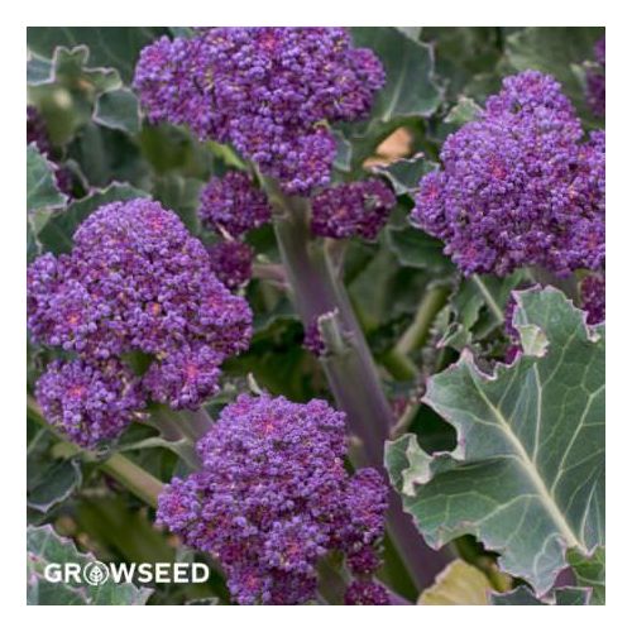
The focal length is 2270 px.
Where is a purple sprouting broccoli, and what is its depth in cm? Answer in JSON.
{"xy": [263, 92], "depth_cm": 61.8}
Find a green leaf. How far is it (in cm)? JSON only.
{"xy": [517, 446], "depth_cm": 59.9}
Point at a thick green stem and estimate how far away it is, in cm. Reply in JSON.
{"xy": [348, 363], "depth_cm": 64.5}
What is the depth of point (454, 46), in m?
0.762
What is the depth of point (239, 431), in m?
0.586
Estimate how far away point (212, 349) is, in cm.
60.2
